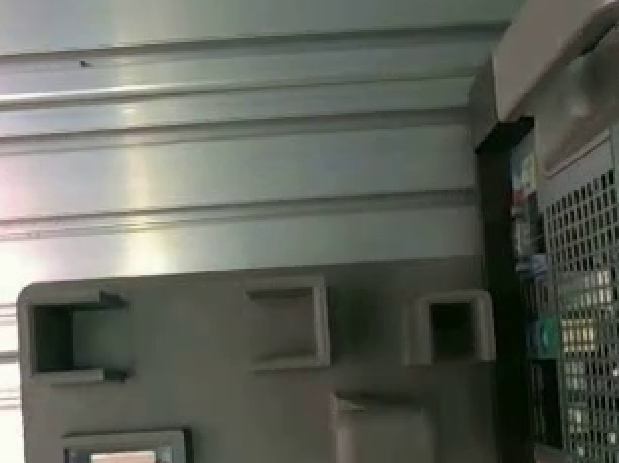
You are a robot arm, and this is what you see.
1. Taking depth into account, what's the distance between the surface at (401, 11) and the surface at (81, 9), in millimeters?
153
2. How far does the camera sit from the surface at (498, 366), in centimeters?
36.1
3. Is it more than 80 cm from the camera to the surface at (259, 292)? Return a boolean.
false
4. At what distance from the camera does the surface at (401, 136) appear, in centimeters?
38.8
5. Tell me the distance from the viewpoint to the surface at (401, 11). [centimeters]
39.8
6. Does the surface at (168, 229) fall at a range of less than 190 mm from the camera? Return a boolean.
false
